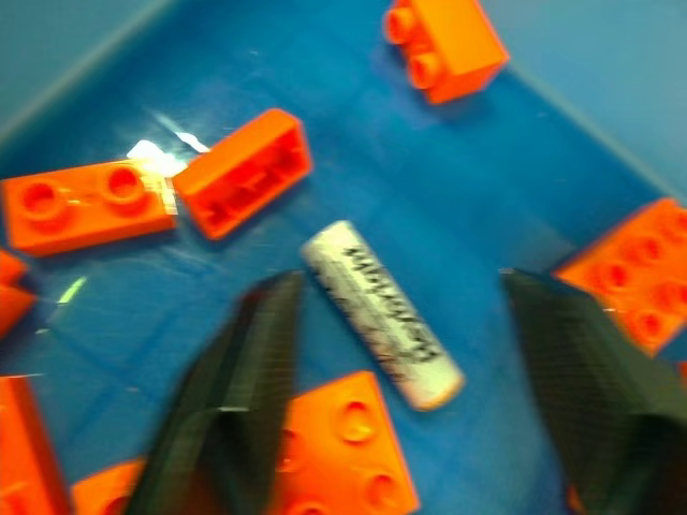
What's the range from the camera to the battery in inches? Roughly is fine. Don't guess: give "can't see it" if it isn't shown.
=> 4 inches.
